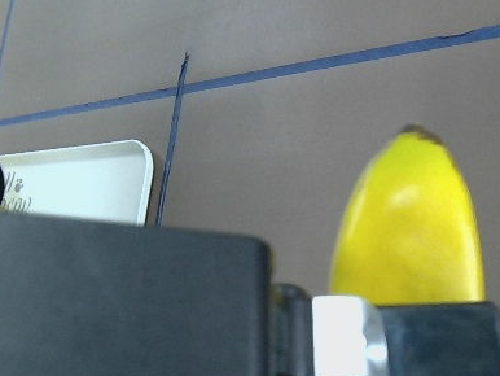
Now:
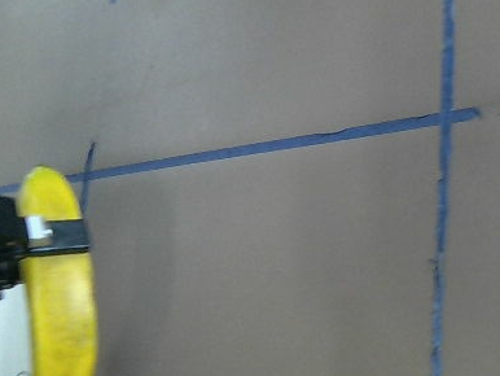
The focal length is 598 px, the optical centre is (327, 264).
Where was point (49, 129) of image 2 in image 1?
[141, 42]
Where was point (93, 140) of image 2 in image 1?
[187, 52]
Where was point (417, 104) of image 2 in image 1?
out of view
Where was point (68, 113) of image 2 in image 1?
[160, 25]
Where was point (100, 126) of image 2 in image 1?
[194, 37]
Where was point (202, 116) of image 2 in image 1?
[307, 22]
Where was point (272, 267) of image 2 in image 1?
hidden
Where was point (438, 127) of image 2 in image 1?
out of view
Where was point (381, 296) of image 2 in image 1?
out of view
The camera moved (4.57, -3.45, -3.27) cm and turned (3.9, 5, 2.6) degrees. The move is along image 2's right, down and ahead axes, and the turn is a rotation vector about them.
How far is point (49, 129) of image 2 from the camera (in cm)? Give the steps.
Match in image 1: (141, 42)
Lens distortion: small
With the camera's turn undone = (141, 42) rotated by (-3.9, -5, -2.6) degrees = (78, 91)
Parallax in y = 91 - 129 = -38 px
Pixels from centre = 91 - 264 = -173 px
Depth = (focal length * move down - pixels from centre * move ahead) / parallax = (598 * (-3.45) - (-173) * (-3.27)) / (-38) = (-2063.1 - 565.71) / (-38) = -2628.81 / (-38) = 69.2 cm
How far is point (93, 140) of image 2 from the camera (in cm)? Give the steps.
Match in image 1: (187, 52)
Lens distortion: small
With the camera's turn undone = (187, 52) rotated by (-3.9, -5, -2.6) degrees = (126, 100)
Parallax in y = 100 - 140 = -40 px
Pixels from centre = 100 - 264 = -164 px
Depth = (focal length * move down - pixels from centre * move ahead) / parallax = (598 * (-3.45) - (-164) * (-3.27)) / (-40) = (-2063.1 - 536.28) / (-40) = -2599.38 / (-40) = 65.0 cm
